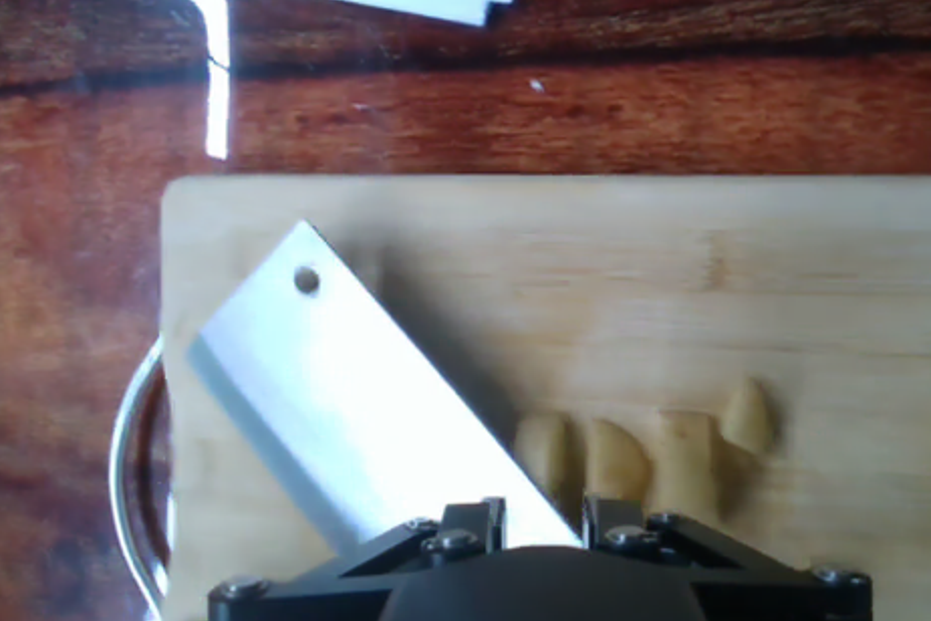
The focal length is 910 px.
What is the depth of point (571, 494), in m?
0.31
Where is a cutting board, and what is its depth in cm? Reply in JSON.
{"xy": [921, 301], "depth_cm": 29.8}
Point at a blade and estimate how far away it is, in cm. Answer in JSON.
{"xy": [379, 452], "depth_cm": 29.4}
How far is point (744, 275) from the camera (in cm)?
30.7
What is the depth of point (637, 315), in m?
0.31
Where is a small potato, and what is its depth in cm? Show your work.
Location: (617, 458)
Endpoints: (587, 460), (647, 460)
Span in the image = 647 - 587 = 60 px
Real span: about 2.1 cm
Distance from the camera = focal length * real span / span in the image = 910 * 2.1 / 60 = 31.9 cm
